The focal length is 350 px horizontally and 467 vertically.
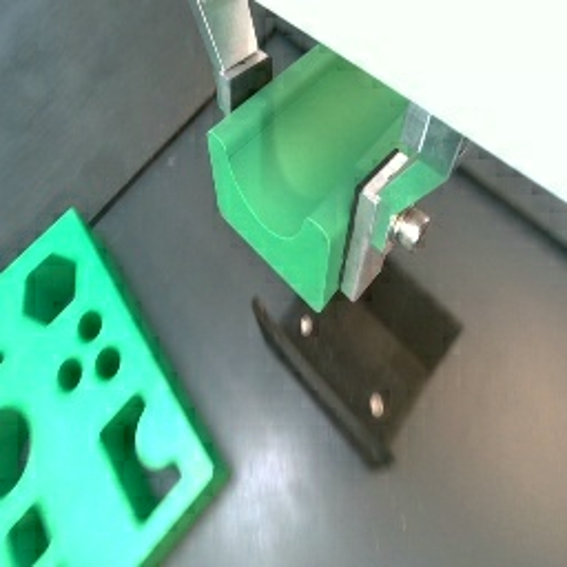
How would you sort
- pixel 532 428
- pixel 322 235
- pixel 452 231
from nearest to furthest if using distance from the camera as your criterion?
pixel 322 235, pixel 532 428, pixel 452 231

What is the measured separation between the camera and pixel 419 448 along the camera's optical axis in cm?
27.3

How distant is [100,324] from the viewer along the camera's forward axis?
0.304 metres

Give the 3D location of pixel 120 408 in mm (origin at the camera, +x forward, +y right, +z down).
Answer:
(258, -117, 69)

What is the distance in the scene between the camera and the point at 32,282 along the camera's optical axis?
0.307 metres

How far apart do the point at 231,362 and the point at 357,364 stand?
4.35 inches

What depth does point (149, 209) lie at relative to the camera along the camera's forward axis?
0.372m

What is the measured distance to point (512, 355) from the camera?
28.6cm

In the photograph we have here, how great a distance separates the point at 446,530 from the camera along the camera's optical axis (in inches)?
10.00

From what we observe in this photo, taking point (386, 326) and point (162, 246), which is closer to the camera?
point (386, 326)

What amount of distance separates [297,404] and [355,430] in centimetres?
7.6

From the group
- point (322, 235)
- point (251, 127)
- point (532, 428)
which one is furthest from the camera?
point (532, 428)

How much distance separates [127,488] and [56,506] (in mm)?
48

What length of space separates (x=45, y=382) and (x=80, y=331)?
1.50 inches

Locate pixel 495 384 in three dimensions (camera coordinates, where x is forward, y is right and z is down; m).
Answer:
(0.281, 0.178, 0.060)

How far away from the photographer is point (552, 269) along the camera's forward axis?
12.00 inches

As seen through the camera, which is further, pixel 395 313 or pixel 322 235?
pixel 395 313

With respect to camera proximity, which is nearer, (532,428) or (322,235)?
(322,235)

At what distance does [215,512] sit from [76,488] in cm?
10.3

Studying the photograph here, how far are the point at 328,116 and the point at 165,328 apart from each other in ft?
0.754

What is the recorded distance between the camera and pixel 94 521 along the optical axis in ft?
0.774

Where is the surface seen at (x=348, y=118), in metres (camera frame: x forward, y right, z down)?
(0.164, 0.034, -0.060)

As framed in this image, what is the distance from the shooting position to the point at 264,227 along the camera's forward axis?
0.466 feet
